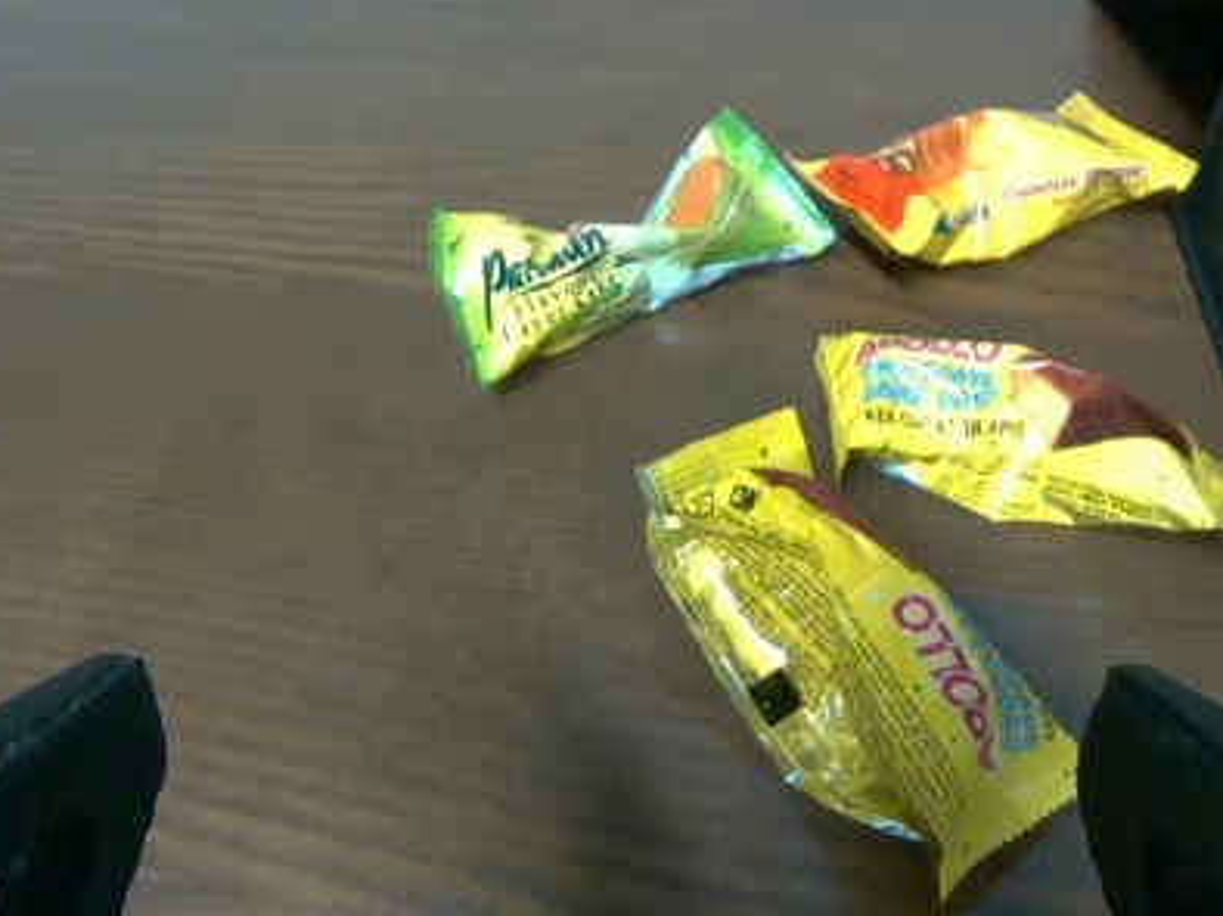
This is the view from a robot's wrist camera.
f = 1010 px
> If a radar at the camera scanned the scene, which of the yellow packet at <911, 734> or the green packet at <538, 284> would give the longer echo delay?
the green packet
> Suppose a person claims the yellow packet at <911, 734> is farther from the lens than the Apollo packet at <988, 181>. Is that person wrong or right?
wrong
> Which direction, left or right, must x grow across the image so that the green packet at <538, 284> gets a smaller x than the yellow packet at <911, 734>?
right
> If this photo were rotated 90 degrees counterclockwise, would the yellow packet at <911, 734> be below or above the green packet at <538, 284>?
above
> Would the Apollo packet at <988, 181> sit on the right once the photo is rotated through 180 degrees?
no
